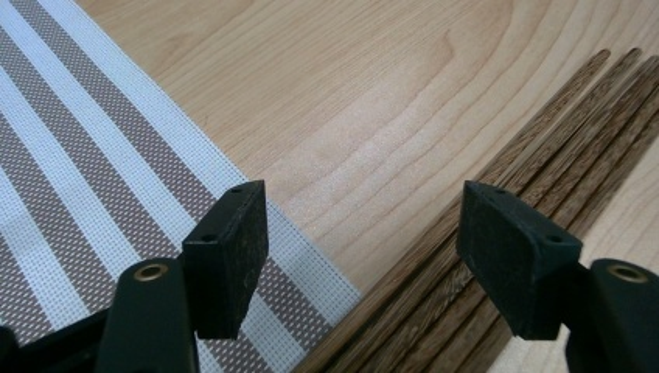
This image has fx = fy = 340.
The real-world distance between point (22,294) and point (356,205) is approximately 12.3 cm.
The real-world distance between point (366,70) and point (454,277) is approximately 10.0 cm.
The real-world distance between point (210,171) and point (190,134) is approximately 2.2 cm.
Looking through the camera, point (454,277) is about 11.1 cm away.
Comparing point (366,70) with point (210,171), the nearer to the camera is point (210,171).
